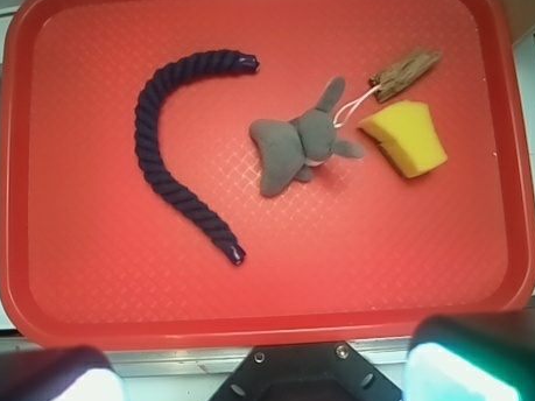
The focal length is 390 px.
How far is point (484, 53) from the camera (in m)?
0.311
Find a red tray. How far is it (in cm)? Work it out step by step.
Pixel: (266, 301)
Edges: (1, 165), (525, 141)
Size in pixels = √((525 - 1)² + (165 - 141)²) = 525 px
True size ≈ 40.9 cm
Depth = focal length × true size / size in pixels = 390 × 40.9 / 525 = 30.4 cm
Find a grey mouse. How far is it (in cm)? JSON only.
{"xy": [302, 150], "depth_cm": 28.3}
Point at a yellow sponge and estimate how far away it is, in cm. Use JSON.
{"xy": [407, 141], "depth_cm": 28.1}
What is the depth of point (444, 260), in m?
0.296
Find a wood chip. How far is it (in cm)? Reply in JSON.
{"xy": [405, 69], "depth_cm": 29.8}
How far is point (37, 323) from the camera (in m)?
0.281
